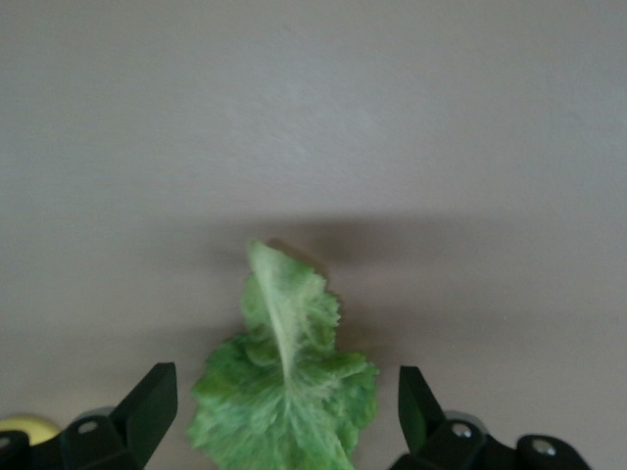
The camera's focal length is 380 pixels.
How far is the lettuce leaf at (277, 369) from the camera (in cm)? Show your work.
True size ~ 11.0 cm
Edge pixels: (218, 346), (375, 408)
Size in pixels = sqrt((375 - 218)**2 + (408 - 346)**2) = 169 px
Depth = focal length * true size / size in pixels = 380 * 11.0 / 169 = 24.7 cm
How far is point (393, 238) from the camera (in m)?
0.232
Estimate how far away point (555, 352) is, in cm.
24.0
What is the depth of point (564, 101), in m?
0.220
